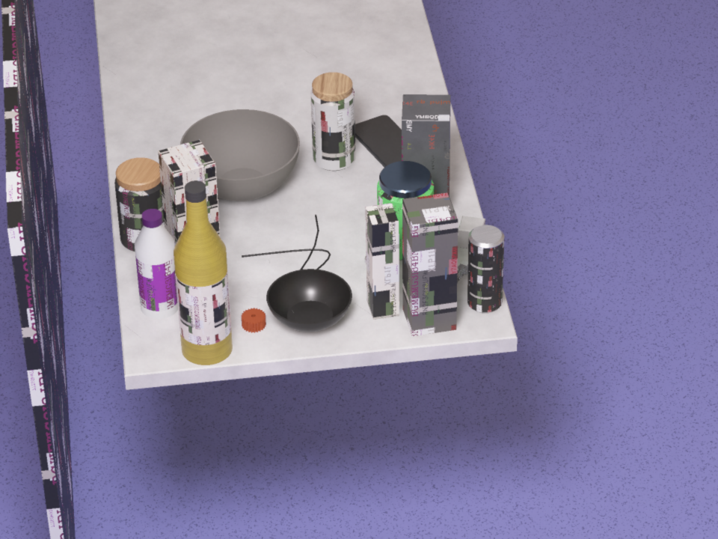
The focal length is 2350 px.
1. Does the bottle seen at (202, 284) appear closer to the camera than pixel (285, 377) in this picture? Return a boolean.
True
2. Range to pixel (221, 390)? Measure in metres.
Roughly 4.39 metres
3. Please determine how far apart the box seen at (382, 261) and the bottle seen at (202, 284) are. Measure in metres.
Roughly 0.28 metres
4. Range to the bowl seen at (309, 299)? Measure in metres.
Roughly 3.57 metres
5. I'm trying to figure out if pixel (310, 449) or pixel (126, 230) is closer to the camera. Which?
Pixel (126, 230)
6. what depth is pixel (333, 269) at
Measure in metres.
Roughly 3.64 metres
